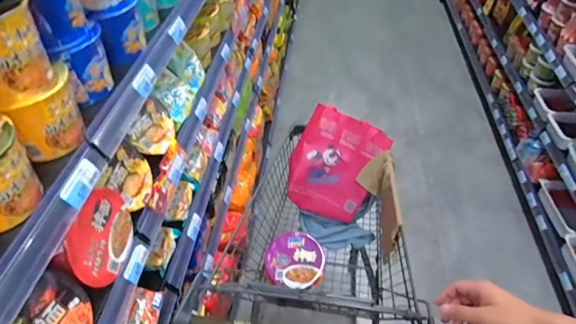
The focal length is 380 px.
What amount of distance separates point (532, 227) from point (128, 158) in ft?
6.335

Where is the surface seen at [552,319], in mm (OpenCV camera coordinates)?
(338, 202, 451)

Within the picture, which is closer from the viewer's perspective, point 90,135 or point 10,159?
point 10,159

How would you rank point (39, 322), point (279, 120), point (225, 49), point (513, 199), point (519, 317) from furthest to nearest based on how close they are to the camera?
point (279, 120), point (513, 199), point (225, 49), point (39, 322), point (519, 317)

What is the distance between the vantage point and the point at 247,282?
120.0cm

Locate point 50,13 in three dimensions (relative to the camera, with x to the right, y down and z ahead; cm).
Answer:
(-35.1, -22.0, 61.3)

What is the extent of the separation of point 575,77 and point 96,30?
194.0 centimetres

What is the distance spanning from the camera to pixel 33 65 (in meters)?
0.530

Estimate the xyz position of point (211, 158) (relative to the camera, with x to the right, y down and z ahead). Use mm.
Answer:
(-253, -9, 1299)

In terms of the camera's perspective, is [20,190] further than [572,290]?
No

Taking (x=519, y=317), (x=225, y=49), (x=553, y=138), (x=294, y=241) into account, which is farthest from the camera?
(x=553, y=138)

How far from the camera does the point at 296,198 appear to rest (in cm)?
133.0

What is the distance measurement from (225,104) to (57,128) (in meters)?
0.913

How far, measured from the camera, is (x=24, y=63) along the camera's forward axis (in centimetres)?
51.8

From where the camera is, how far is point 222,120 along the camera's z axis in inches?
56.52

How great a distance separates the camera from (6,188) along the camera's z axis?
48.2cm

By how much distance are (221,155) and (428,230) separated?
122.1 centimetres

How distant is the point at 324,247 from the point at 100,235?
0.808 m

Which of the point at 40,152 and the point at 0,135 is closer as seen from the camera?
the point at 0,135

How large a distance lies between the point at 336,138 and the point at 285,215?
1.173 ft

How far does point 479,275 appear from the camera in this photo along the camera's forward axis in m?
1.807

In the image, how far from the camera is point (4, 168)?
47.5 centimetres

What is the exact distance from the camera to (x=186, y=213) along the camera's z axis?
1.100 m
